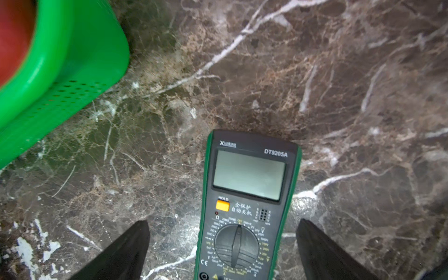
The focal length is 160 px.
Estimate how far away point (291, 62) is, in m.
0.15
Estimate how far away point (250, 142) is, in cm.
14.2
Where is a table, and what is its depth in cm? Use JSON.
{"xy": [340, 97], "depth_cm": 14.8}
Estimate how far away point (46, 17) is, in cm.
8.5
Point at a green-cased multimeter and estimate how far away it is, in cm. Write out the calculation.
Location: (247, 191)
Opposite edges: (202, 204), (287, 212)
Apparent span = sqrt((287 - 202)^2 + (212 - 204)^2) = 85 px
Physical span ≈ 8.1 cm
Distance = focal length * physical span / apparent span = 160 * 8.1 / 85 = 15.2 cm
